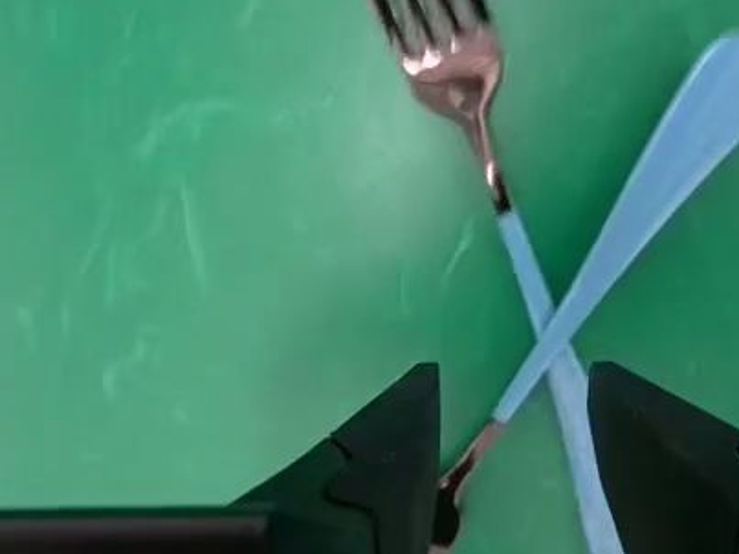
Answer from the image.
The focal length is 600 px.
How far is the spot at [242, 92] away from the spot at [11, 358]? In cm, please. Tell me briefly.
The segment joining the spot at [242, 92] and the spot at [11, 358] has a length of 9cm.
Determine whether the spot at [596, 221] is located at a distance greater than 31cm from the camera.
No
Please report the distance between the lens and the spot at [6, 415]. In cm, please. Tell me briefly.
From the lens, the spot at [6, 415] is about 17cm away.
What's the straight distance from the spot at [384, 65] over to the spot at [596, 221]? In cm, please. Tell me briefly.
The 3D distance between the spot at [384, 65] and the spot at [596, 221] comes to 6cm.
